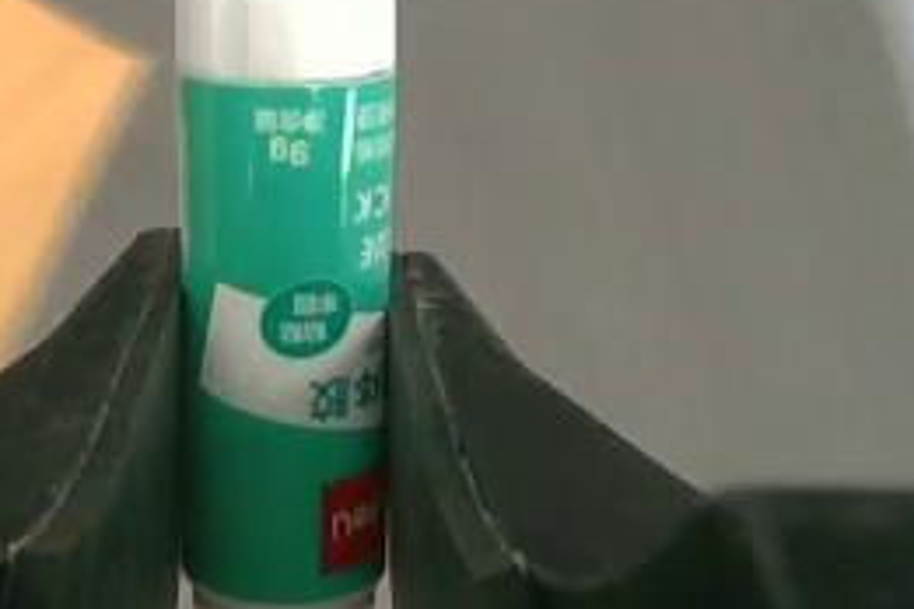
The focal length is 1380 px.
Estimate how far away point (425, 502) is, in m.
0.09
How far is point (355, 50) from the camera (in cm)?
11.5
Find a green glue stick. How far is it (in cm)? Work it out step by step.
Location: (285, 12)
Endpoints: (190, 330), (383, 330)
Apparent size = 383 - 190 = 193 px
Real size ~ 1.7 cm
Distance = focal length * real size / apparent size = 1380 * 1.7 / 193 = 12.2 cm
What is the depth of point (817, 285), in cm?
62.8
